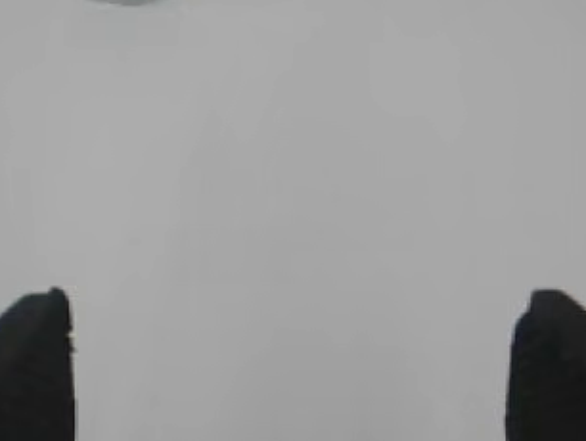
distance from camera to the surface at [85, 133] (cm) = 44
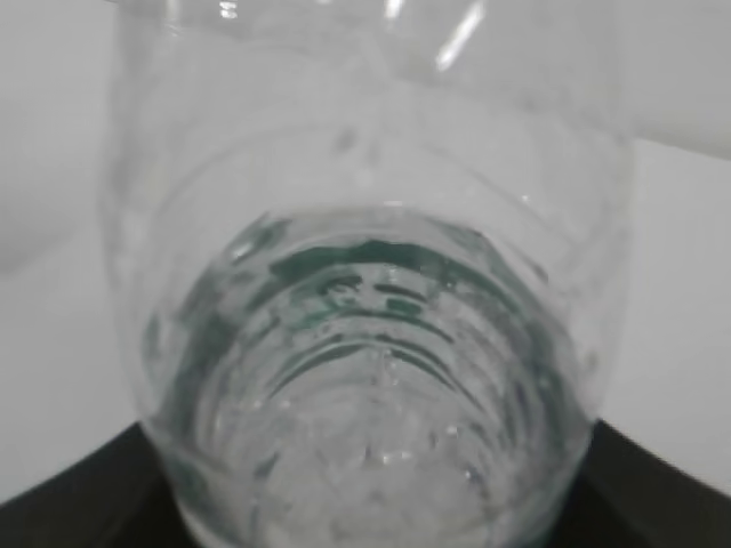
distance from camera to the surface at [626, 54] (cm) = 38
